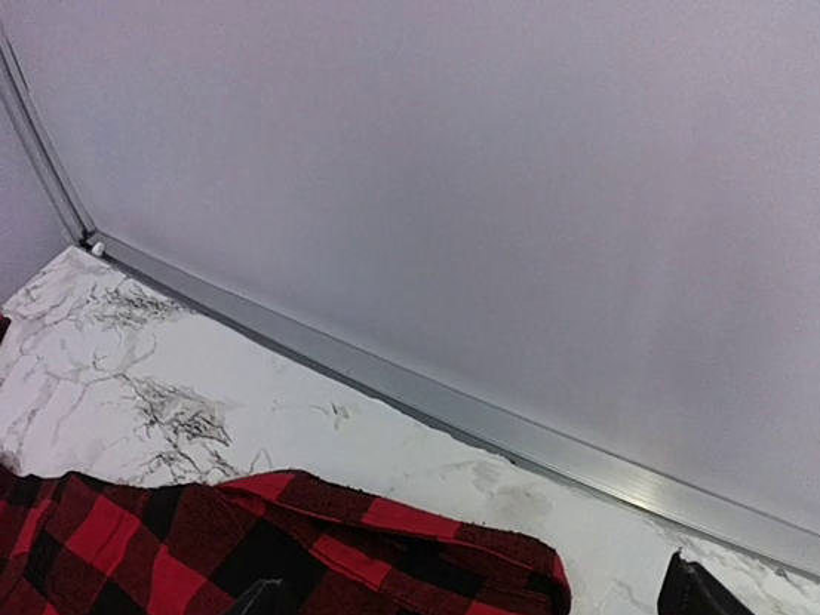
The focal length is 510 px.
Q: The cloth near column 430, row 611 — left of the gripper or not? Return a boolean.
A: True
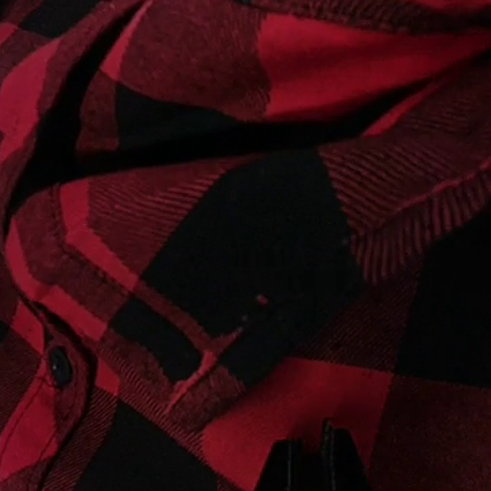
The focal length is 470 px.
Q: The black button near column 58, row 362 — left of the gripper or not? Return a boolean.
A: True
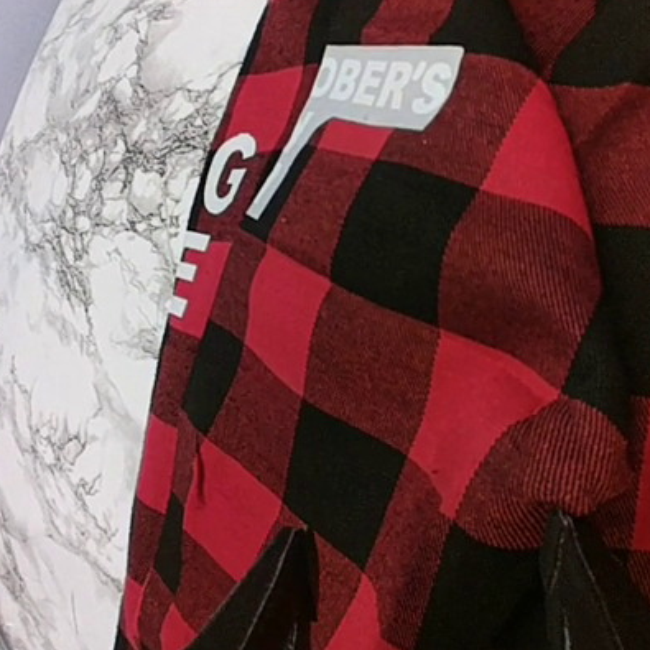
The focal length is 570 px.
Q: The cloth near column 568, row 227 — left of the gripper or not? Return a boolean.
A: False
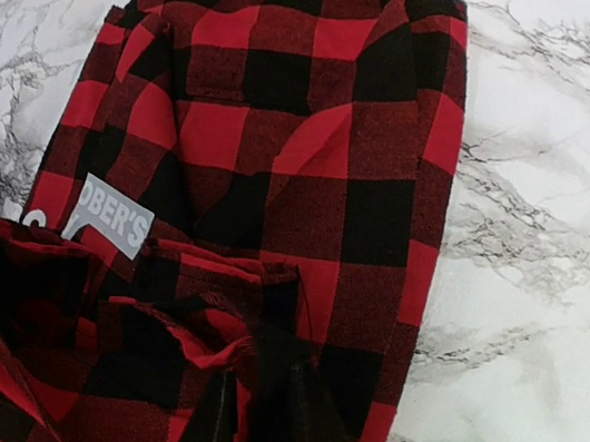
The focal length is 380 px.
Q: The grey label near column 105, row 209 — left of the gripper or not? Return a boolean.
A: True
